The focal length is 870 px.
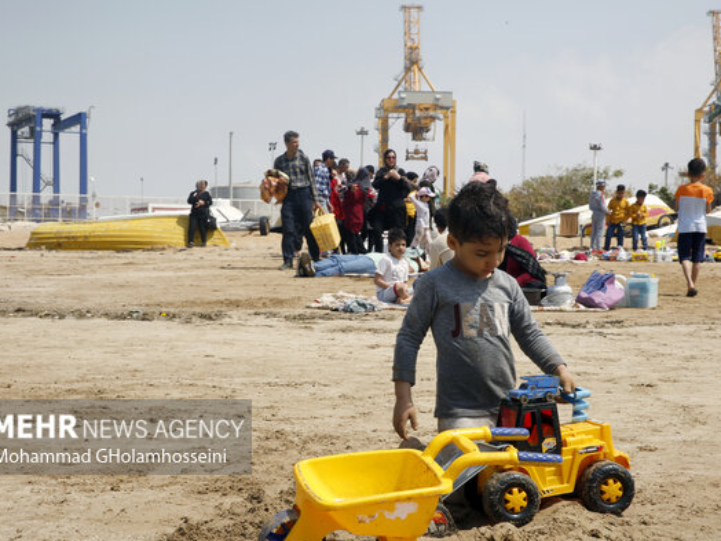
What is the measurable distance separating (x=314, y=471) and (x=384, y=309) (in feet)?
23.5

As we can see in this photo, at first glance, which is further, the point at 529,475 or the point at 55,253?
the point at 55,253

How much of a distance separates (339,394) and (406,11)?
2890 inches

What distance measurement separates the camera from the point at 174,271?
14.9m

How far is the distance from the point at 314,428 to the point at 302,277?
29.3 feet

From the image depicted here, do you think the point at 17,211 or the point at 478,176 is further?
the point at 17,211

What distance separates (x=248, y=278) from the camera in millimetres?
13291

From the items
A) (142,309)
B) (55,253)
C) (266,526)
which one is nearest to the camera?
(266,526)

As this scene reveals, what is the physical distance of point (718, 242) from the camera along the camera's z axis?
82.8 ft

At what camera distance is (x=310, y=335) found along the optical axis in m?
7.76

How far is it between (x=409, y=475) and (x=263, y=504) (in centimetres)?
69

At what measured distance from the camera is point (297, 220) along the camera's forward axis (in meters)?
14.4

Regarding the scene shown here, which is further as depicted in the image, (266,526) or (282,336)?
(282,336)

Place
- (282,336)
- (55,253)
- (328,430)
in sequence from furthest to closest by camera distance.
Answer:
1. (55,253)
2. (282,336)
3. (328,430)

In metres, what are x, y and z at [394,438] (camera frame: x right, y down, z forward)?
(0.16, 0.80, 4.16)

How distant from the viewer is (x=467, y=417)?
131 inches

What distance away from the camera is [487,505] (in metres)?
3.03

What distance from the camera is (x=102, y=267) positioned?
15.8 m

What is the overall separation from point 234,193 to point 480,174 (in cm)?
6349

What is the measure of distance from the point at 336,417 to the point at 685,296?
799 cm

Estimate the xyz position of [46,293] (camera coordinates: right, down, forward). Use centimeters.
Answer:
(-397, 30, 1107)

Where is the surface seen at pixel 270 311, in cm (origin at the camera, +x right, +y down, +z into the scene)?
(-97, 44, 941)

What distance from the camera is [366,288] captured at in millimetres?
11859
